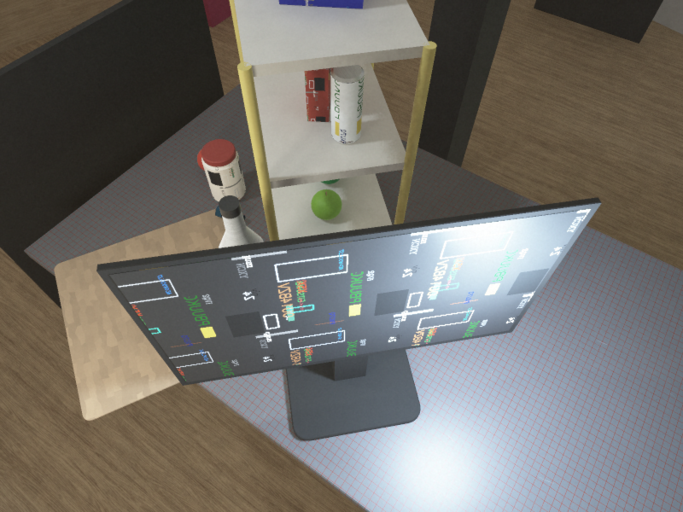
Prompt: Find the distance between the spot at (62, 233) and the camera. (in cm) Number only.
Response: 104.6

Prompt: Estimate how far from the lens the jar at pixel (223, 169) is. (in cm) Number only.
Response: 100.5

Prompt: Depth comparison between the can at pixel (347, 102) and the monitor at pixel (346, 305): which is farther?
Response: can

